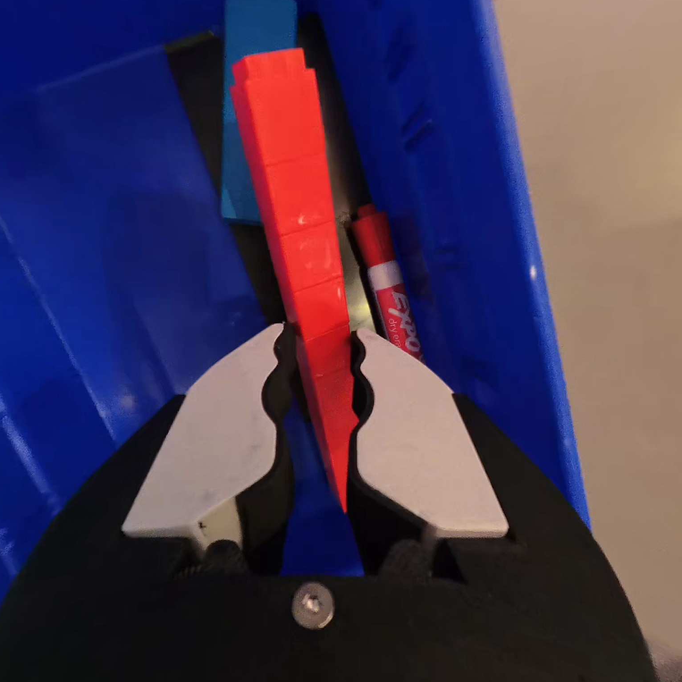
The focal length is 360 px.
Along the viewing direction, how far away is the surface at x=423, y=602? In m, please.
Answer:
~0.049 m
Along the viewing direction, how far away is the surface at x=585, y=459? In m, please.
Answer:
~0.236 m
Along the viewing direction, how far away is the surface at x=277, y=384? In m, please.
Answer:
~0.099 m
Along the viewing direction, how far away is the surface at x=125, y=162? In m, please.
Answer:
~0.178 m
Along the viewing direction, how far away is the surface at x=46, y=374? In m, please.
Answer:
~0.171 m
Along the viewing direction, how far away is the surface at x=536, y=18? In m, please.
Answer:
~0.187 m
